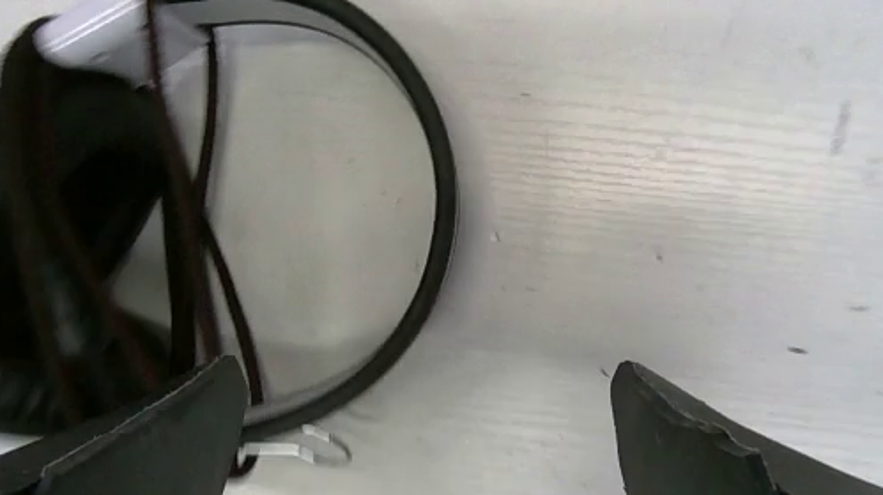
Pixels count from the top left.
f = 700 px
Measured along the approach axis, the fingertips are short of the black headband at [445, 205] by 8.1 centimeters.
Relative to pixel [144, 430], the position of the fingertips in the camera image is higher.
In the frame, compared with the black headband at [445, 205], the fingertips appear lower.
